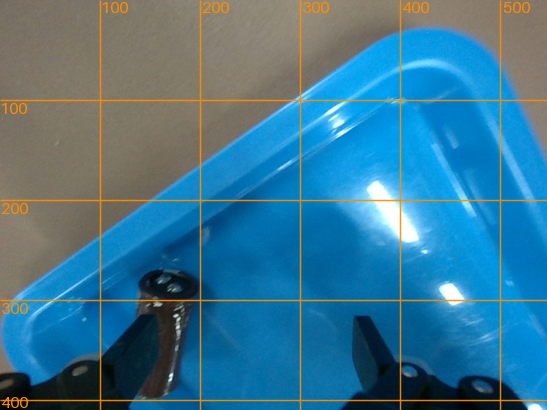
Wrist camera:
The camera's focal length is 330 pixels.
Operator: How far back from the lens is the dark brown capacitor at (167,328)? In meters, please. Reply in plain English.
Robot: From where the picture was taken, the dark brown capacitor at (167,328) is about 0.161 meters away.
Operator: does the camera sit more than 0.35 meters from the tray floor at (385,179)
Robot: Nope.
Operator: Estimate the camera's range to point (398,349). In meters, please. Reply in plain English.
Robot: From where the picture was taken, point (398,349) is about 0.187 meters away.
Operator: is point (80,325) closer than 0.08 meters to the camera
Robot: Nope.
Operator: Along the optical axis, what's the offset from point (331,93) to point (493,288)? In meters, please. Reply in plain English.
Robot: The camera's distance to point (493,288) is greater than its distance to point (331,93) by 0.049 meters.
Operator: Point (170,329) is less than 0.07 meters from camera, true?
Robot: Nope.
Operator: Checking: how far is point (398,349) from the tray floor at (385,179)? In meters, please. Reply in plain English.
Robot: The distance of point (398,349) from the tray floor at (385,179) is about 0.099 meters.
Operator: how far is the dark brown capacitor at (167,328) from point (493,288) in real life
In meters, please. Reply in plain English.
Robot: Straight-line distance, point (493,288) to the dark brown capacitor at (167,328): 0.170 meters.
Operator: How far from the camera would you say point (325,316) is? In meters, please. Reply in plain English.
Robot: The estimated depth of point (325,316) from the camera is 0.184 meters.
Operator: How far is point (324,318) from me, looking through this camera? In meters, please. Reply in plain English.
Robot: Looking through the camera, point (324,318) is about 0.184 meters away.
